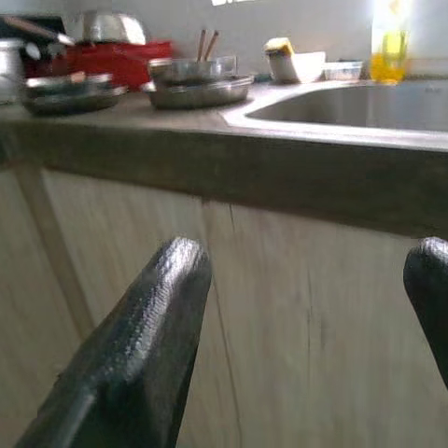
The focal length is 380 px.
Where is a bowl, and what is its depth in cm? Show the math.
Position in the image: (300, 67)
Edge pixels: (270, 69), (323, 66)
Size in pixels = √((323 − 270)² + (69 − 66)²) = 53 px
True size ≈ 11.4 cm
Depth = focal length × true size ÷ size in pixels = 380 × 11.4 ÷ 53 = 81.7 cm
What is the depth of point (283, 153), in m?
0.36
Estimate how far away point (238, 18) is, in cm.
92.8
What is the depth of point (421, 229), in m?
0.32
